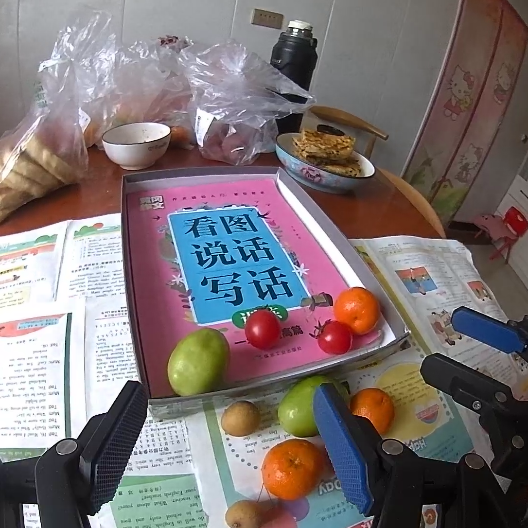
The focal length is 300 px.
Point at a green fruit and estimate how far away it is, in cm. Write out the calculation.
Pixel: (197, 365)
Edge pixels: (198, 329), (198, 393)
Apparent span = 393 − 329 = 64 px
Physical span ≈ 4.2 cm
Depth = focal length × physical span / apparent span = 300 × 4.2 / 64 = 19.7 cm
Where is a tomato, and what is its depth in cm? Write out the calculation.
Pixel: (262, 325)
Edge pixels: (262, 309), (262, 348)
Apparent span = 348 − 309 = 39 px
Physical span ≈ 3.0 cm
Depth = focal length × physical span / apparent span = 300 × 3.0 / 39 = 23.1 cm
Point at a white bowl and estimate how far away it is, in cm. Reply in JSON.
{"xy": [135, 145], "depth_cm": 37.3}
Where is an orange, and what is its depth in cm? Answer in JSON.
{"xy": [291, 468], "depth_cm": 16.1}
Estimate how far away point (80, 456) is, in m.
0.069
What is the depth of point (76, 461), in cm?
6.8
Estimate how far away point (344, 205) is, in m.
0.436
